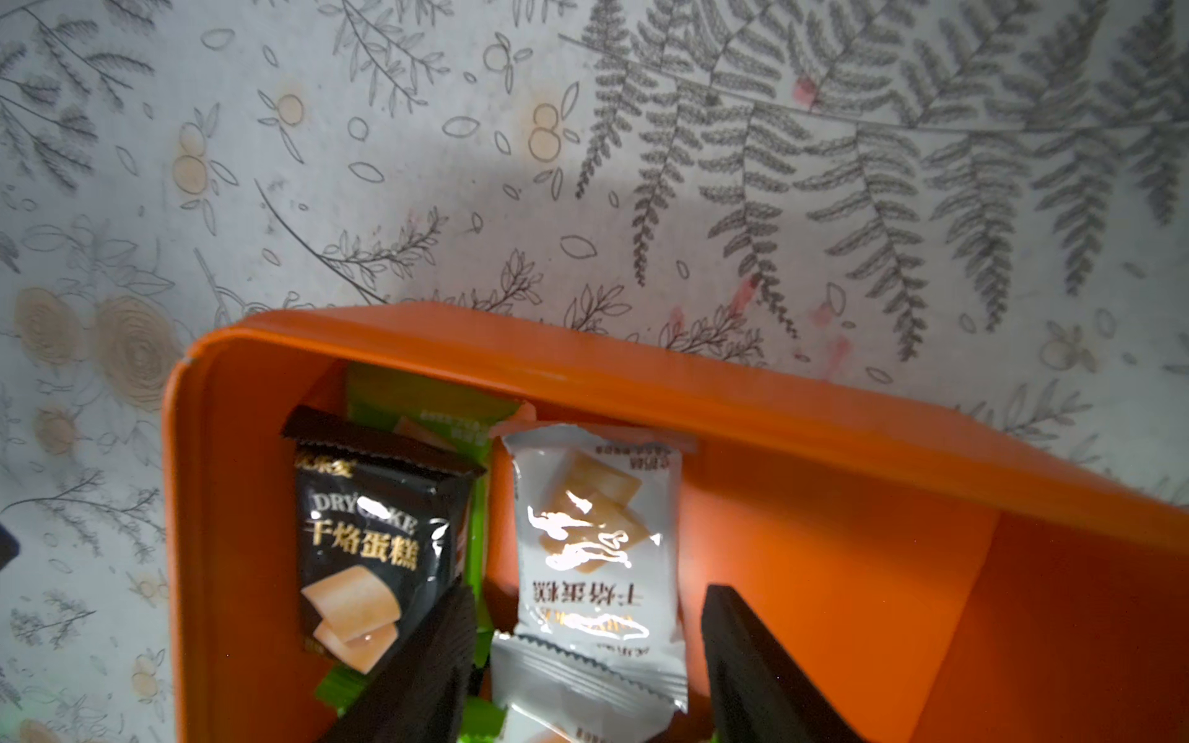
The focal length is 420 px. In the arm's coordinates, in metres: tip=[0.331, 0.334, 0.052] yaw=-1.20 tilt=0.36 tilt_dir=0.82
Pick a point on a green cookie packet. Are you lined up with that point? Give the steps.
Green cookie packet: at (435, 411)
Where the gripper would land: (601, 564)
Gap right in the image ~ -0.046 m
Gap up in the image ~ 0.037 m
Image right, in the arm's axes = (cos(yaw), sin(yaw)) = (cos(-1.20), sin(-1.20)) = (0.362, -0.932)
Image up, in the arm's axes = (-sin(yaw), cos(yaw)) = (0.932, 0.362)
Move = gap right * image right + gap up * image up = -0.046 * (0.362, -0.932) + 0.037 * (0.932, 0.362) = (0.018, 0.056) m
New position = tip + move = (0.331, 0.334) + (0.018, 0.056) = (0.349, 0.390) m
Length of the move = sqrt(0.018**2 + 0.056**2) = 0.059 m
Lined up (within 0.02 m)? 0.059 >= 0.02, so no
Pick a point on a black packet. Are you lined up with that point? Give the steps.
Black packet: at (381, 488)
Where the gripper would land: (601, 564)
Gap right in the image ~ -0.051 m
Gap up in the image ~ 0.022 m
Image right, in the arm's axes = (cos(yaw), sin(yaw)) = (cos(-1.20), sin(-1.20)) = (0.362, -0.932)
Image up, in the arm's axes = (-sin(yaw), cos(yaw)) = (0.932, 0.362)
Move = gap right * image right + gap up * image up = -0.051 * (0.362, -0.932) + 0.022 * (0.932, 0.362) = (0.002, 0.055) m
New position = tip + move = (0.331, 0.334) + (0.002, 0.055) = (0.333, 0.389) m
Length of the move = sqrt(0.002**2 + 0.055**2) = 0.055 m
Lined up (within 0.02 m)? 0.055 >= 0.02, so no
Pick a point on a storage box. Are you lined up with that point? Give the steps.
Storage box: at (968, 584)
Where the gripper would land: (601, 564)
Gap right in the image ~ 0.099 m
Gap up in the image ~ -0.005 m
Image right, in the arm's axes = (cos(yaw), sin(yaw)) = (cos(-1.20), sin(-1.20)) = (0.362, -0.932)
Image up, in the arm's axes = (-sin(yaw), cos(yaw)) = (0.932, 0.362)
Move = gap right * image right + gap up * image up = 0.099 * (0.362, -0.932) + (-0.005) * (0.932, 0.362) = (0.031, -0.094) m
New position = tip + move = (0.331, 0.334) + (0.031, -0.094) = (0.362, 0.240) m
Length of the move = sqrt(0.031**2 + (-0.094)**2) = 0.099 m
Lined up (within 0.02 m)? 0.099 >= 0.02, so no
